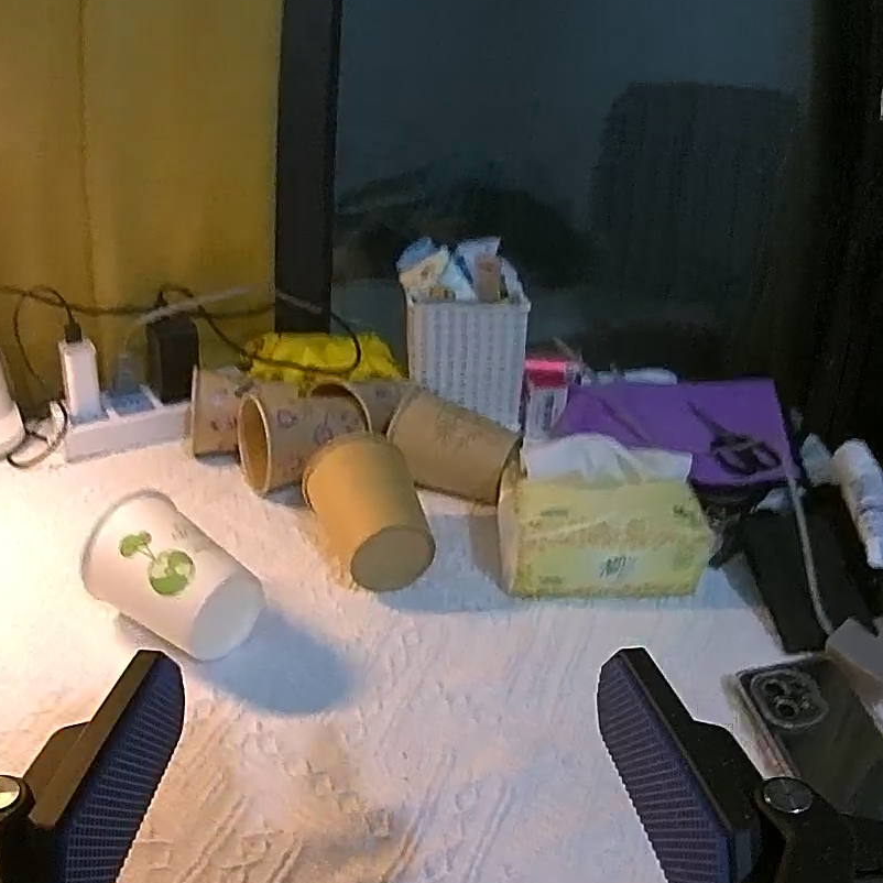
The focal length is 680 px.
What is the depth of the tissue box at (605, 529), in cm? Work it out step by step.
Actual size ≈ 6.6 cm
Edge pixels: (605, 595), (606, 483)
Size in pixels = sqrt((606 - 605)^2 + (595 - 483)^2) = 112 px
Depth = focal length * actual size / size in pixels = 680 * 6.6 / 112 = 40.1 cm
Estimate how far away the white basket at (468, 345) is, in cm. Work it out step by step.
Actual size ≈ 9.7 cm
Edge pixels: (409, 362), (525, 363)
Size in pixels = sqrt((525 - 409)^2 + (363 - 362)^2) = 116 px
Depth = focal length * actual size / size in pixels = 680 * 9.7 / 116 = 56.9 cm
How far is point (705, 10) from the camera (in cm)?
68.6
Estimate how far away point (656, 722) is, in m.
0.089
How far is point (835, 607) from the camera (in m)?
0.345
